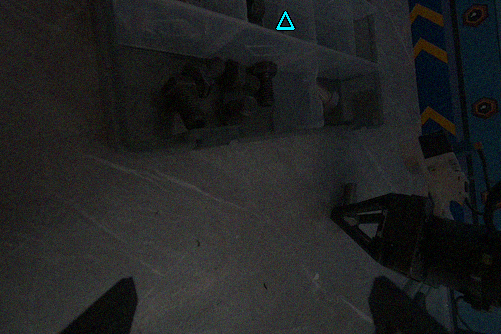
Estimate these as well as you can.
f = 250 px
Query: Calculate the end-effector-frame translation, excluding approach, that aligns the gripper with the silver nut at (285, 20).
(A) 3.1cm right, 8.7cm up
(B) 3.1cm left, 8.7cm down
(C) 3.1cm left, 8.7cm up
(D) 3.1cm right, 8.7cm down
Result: A
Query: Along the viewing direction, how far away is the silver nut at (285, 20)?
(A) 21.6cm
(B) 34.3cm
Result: A
